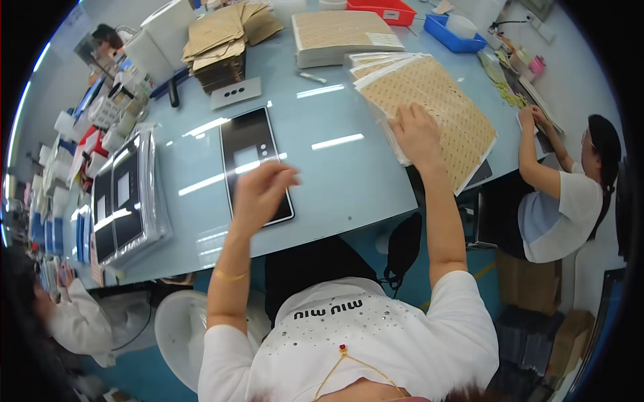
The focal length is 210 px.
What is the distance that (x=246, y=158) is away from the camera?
42.5 cm

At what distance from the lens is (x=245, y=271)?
1.039 feet

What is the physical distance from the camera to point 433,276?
0.34 metres

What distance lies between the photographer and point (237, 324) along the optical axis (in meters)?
0.30

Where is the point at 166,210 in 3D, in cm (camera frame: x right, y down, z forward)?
(-35.5, 0.3, 39.1)

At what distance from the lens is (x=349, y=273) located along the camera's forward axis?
60.3cm

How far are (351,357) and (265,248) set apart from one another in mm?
252

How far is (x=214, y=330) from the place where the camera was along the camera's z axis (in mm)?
256

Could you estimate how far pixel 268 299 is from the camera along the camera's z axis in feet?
1.86

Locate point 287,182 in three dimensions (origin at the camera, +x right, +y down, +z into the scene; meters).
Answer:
(-0.041, -0.036, 0.278)

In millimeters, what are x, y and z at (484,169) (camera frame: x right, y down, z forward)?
(474, -114, 437)

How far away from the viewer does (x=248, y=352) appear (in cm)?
24.2

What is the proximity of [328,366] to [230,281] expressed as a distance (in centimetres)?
19.9

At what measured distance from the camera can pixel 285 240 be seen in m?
0.38

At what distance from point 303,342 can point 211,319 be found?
0.18 metres

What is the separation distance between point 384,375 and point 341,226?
277mm
